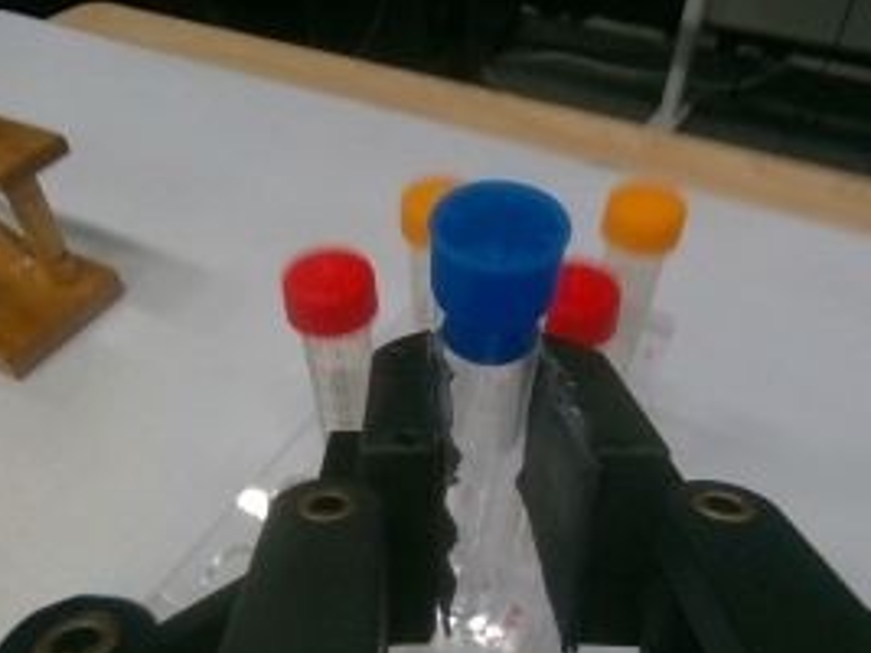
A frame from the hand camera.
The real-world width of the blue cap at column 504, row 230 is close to 1 cm.
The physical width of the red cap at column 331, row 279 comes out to 2 cm.
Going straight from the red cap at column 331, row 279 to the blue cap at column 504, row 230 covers 9 cm.
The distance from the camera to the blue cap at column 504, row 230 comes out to 7 cm.
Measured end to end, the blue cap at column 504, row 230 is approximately 2 cm.
